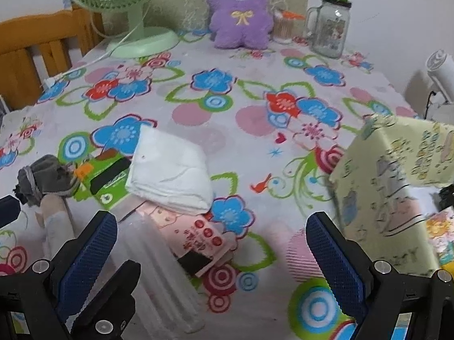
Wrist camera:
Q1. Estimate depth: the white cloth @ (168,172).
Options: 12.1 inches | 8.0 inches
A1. 8.0 inches

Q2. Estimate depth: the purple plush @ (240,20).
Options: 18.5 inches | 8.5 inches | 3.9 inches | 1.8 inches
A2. 18.5 inches

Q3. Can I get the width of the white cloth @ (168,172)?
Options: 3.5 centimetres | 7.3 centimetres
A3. 7.3 centimetres

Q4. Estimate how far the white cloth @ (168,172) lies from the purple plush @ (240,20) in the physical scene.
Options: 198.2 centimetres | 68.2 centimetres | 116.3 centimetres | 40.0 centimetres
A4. 40.0 centimetres

